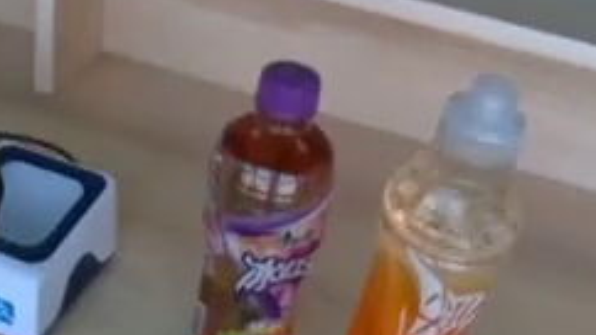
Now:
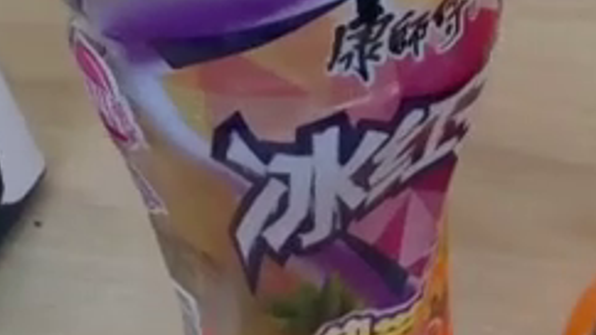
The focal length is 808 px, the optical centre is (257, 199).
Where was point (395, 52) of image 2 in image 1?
[292, 244]
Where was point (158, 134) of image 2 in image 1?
[226, 249]
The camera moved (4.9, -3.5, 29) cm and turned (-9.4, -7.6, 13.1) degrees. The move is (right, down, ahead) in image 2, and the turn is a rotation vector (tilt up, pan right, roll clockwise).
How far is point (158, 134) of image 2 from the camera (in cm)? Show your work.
In image 1: (226, 249)
Lens distortion: small
Corrected for the turn = (226, 249) rotated by (9.4, 7.6, -13.1) degrees = (330, 110)
Shift in x = 330 - 158 = 172 px
Pixels from centre = 330 - 257 = 73 px
Depth = (focal length * move right - pixels from centre * move ahead) / shift = (808 * 4.9 - 73 * 29) / 172 = (3959.2 - 2117) / 172 = 1842.2 / 172 = 10.7 cm
